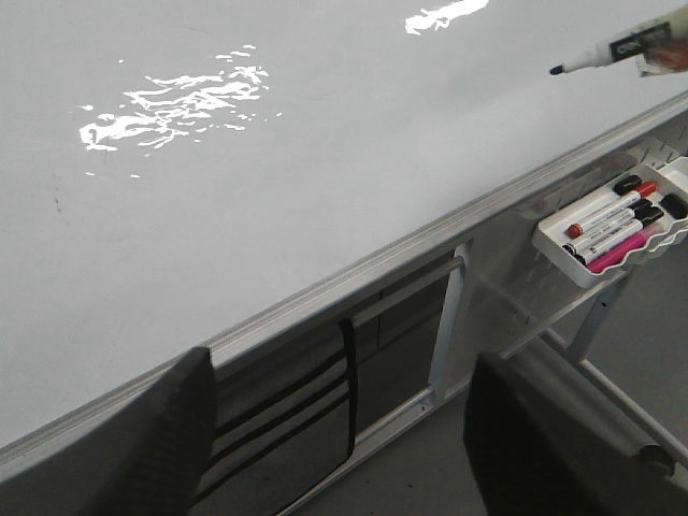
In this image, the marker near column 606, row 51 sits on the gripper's right.
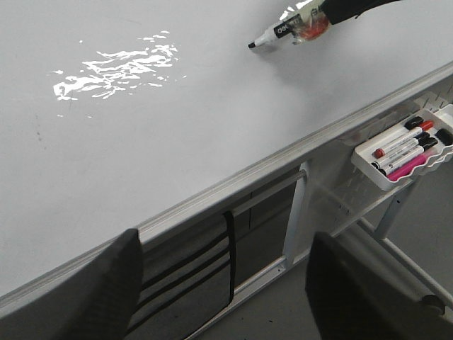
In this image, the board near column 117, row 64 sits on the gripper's left.
